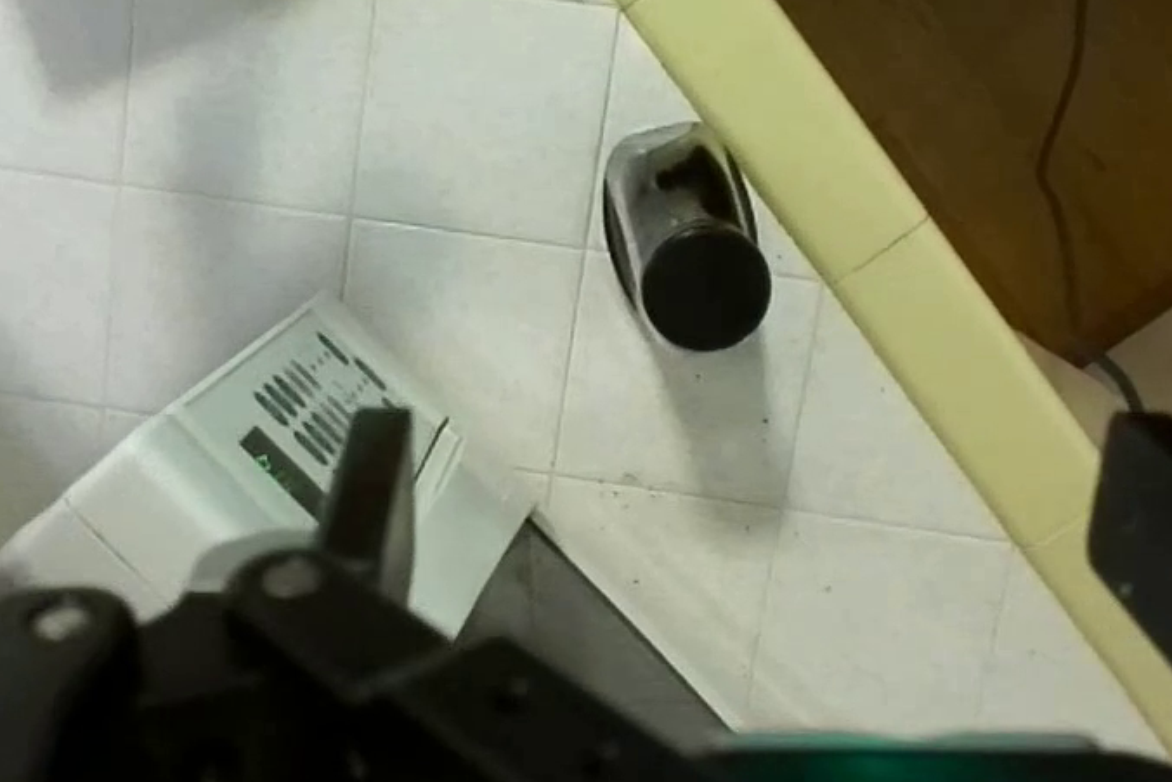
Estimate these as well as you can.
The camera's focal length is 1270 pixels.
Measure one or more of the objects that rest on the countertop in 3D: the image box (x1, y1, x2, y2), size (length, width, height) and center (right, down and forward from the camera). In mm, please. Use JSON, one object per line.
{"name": "black pepper grinder", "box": [603, 123, 772, 352], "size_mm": [61, 48, 184], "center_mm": [32, -67, 479]}

